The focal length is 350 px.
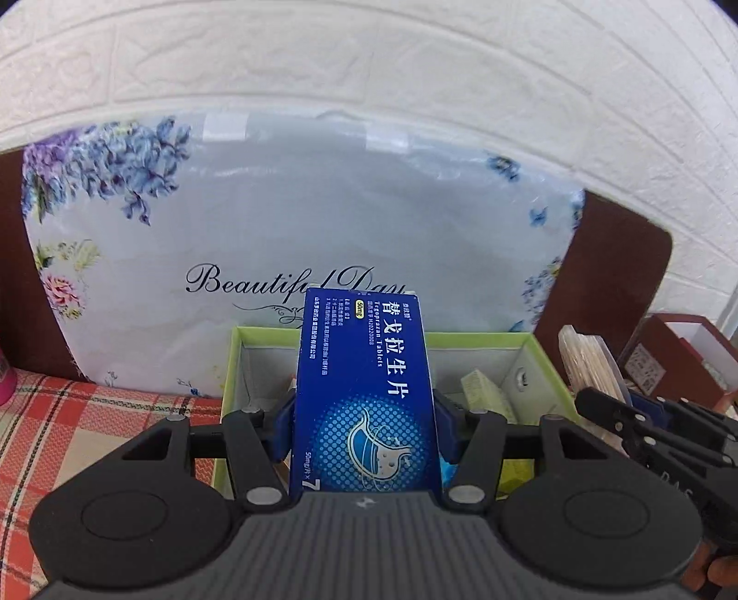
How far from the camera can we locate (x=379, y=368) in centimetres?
13.1

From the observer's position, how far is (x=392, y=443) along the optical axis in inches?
4.42

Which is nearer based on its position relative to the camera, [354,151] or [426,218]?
[354,151]

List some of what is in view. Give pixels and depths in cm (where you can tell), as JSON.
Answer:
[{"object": "blue tablet box", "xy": [365, 393], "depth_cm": 12.2}, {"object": "red plaid cloth", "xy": [69, 425]}, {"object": "brown cardboard box", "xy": [678, 356]}, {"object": "open green box", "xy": [544, 360], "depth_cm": 29.2}]

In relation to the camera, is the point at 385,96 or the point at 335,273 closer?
the point at 385,96

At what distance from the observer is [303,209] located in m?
0.226

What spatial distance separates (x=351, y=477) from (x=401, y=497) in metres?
0.048

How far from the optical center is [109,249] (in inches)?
8.26

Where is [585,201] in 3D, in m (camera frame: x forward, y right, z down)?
(0.252, 0.201, -0.100)

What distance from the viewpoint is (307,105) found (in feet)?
0.669

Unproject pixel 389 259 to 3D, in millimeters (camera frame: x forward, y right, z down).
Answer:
(259, 20, -40)

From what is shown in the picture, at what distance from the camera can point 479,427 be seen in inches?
3.57

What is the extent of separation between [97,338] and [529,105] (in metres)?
0.437

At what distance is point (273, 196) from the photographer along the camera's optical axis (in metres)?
0.217

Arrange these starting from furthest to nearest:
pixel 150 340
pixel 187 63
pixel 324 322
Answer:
1. pixel 150 340
2. pixel 187 63
3. pixel 324 322

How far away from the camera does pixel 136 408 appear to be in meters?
0.277

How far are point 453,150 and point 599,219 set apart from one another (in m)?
0.171

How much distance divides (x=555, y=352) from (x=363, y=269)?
0.862 ft
